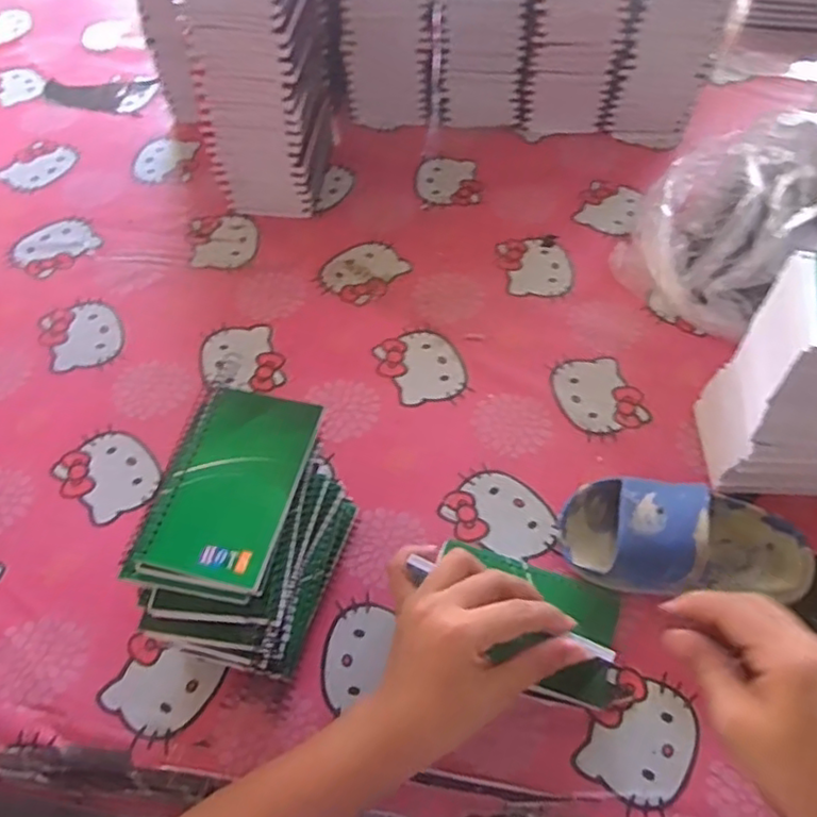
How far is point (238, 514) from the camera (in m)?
0.41
